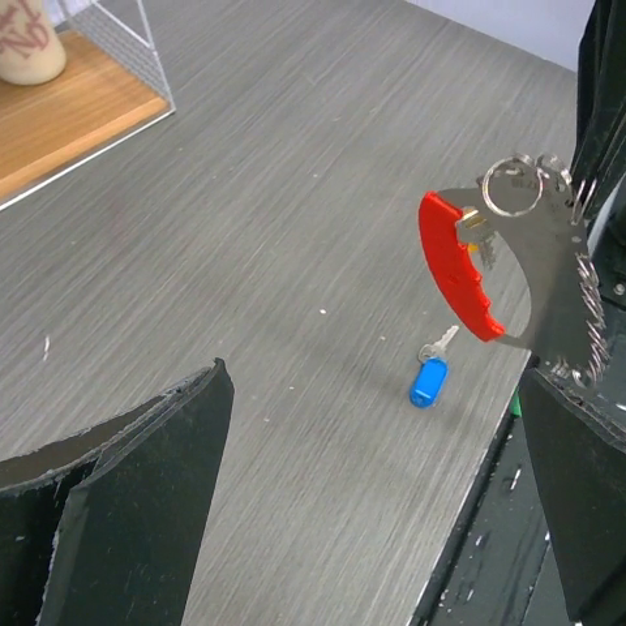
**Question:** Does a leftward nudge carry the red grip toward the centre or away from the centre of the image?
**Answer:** Toward the centre.

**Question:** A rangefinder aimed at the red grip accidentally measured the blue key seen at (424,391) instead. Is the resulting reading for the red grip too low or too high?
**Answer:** Too high.

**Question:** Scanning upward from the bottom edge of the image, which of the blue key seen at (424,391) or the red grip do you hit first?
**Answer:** The blue key.

